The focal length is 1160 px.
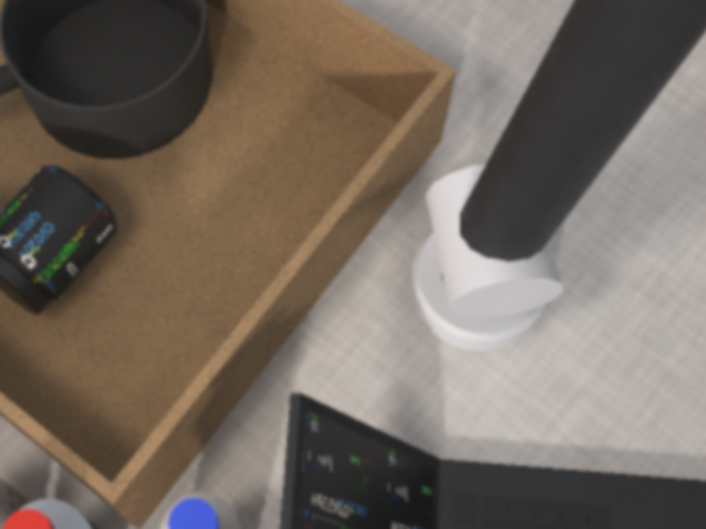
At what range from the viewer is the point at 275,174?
975 millimetres

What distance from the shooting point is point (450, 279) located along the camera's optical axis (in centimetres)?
82.9

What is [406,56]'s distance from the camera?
89.0 cm

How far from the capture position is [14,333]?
92.1 cm

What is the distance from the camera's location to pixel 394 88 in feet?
3.102

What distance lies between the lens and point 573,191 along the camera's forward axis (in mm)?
705

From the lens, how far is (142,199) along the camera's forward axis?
3.164 feet

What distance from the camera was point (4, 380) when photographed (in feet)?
2.979

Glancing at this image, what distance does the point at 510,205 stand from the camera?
2.415 feet

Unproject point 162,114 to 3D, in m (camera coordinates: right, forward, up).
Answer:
(-0.155, 0.930, 0.122)
